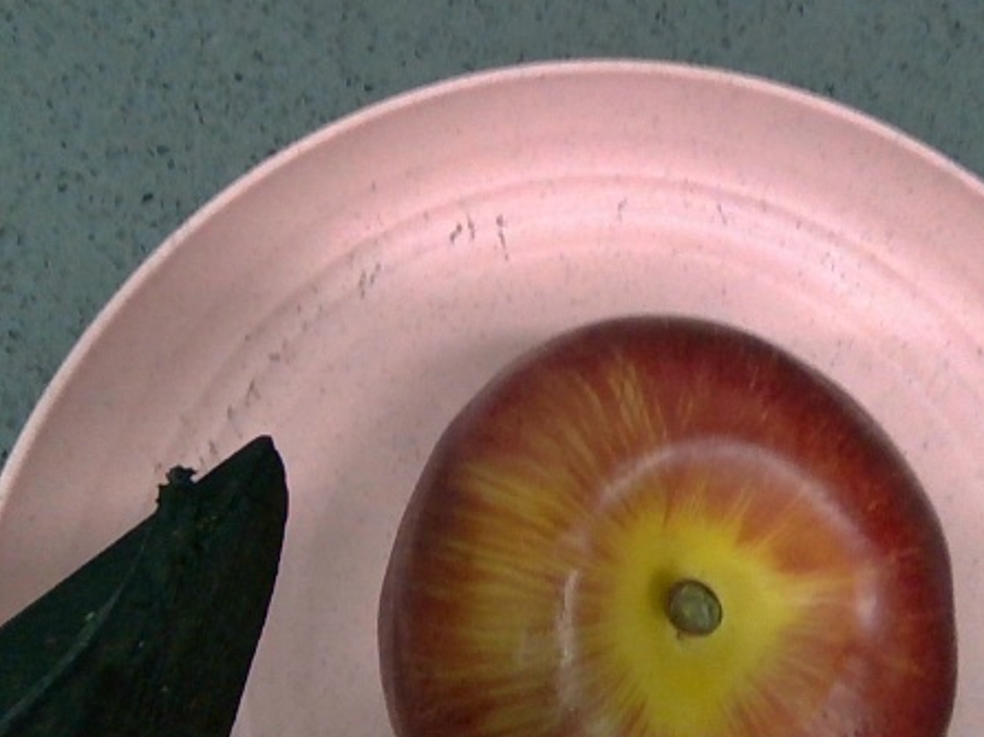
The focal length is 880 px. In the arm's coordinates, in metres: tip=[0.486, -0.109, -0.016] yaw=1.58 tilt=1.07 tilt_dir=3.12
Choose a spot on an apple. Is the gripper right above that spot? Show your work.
Apple: pixel (665, 607)
Spot straight below the gripper: (652, 473)
Gap right in the picture ~ 0.002 m
Gap up in the picture ~ -0.014 m
Picture right, in the arm's axes = (cos(yaw), sin(yaw)) = (cos(1.58), sin(1.58)) = (-0.009, 1.000)
Picture up, in the arm's axes = (-sin(yaw), cos(yaw)) = (-1.000, -0.009)
Move = gap right * picture right + gap up * picture up = 0.002 * (-0.009, 1.000) + (-0.014) * (-1.000, -0.009) = (0.014, 0.002) m
Target = tip + move = (0.486, -0.109) + (0.014, 0.002) = (0.500, -0.107) m
Distance to move = sqrt(0.014**2 + 0.002**2) = 0.014 m
Lined up (within 0.02 m)? 0.014 < 0.02, so yes
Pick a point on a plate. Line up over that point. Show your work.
Plate: pixel (484, 212)
Spot straight below the gripper: (652, 473)
Gap right in the picture ~ -0.024 m
Gap up in the picture ~ 0.076 m
Picture right, in the arm's axes = (cos(yaw), sin(yaw)) = (cos(1.58), sin(1.58)) = (-0.009, 1.000)
Picture up, in the arm's axes = (-sin(yaw), cos(yaw)) = (-1.000, -0.009)
Move = gap right * picture right + gap up * picture up = -0.024 * (-0.009, 1.000) + 0.076 * (-1.000, -0.009) = (-0.076, -0.025) m
Target = tip + move = (0.486, -0.109) + (-0.076, -0.025) = (0.410, -0.134) m
Distance to move = sqrt((-0.076)**2 + (-0.025)**2) = 0.080 m
Lined up already (within 0.02 m)? 0.080 >= 0.02, so no
